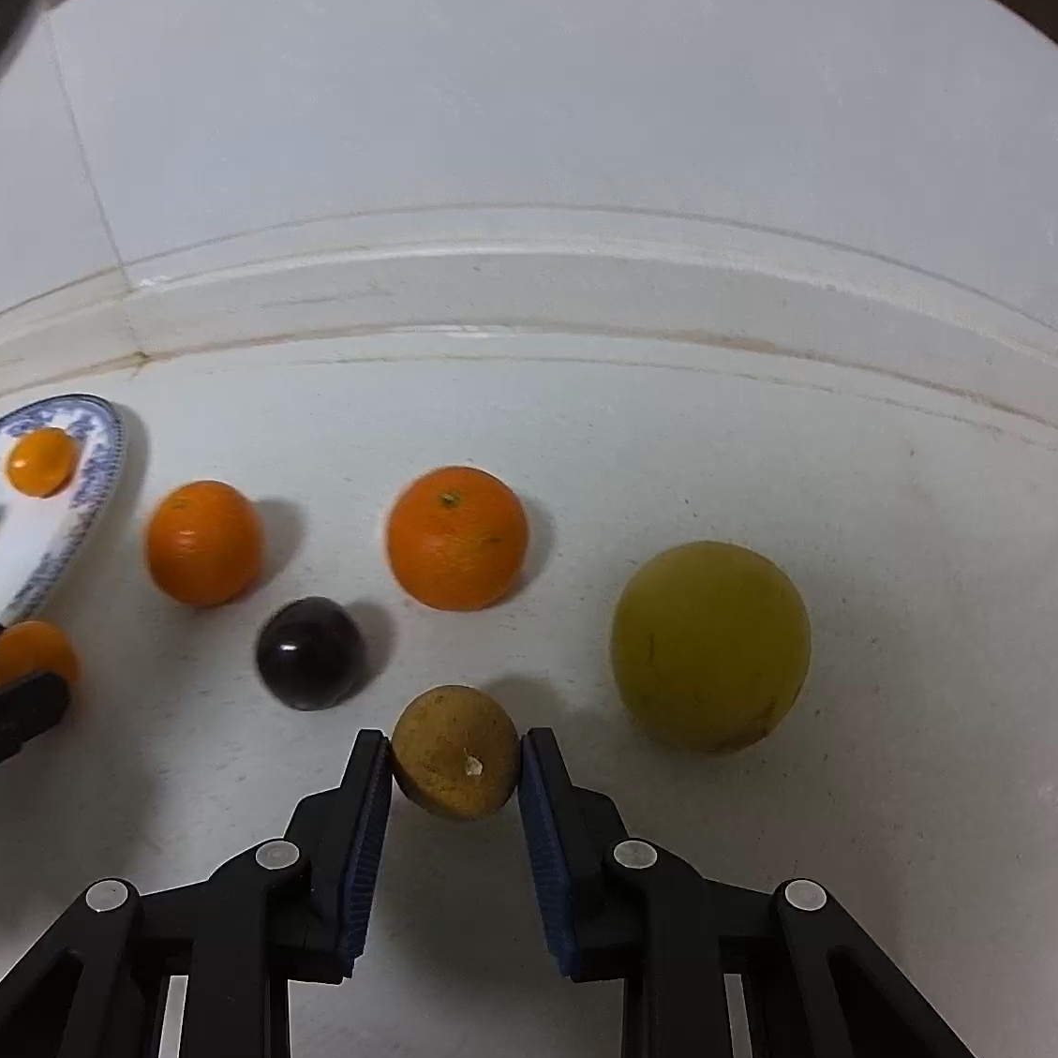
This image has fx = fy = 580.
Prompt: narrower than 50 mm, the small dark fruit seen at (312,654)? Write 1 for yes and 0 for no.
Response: 1

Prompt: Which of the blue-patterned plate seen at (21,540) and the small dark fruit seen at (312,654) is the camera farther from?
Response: blue-patterned plate

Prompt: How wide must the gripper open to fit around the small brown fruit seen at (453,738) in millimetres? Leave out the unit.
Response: 25

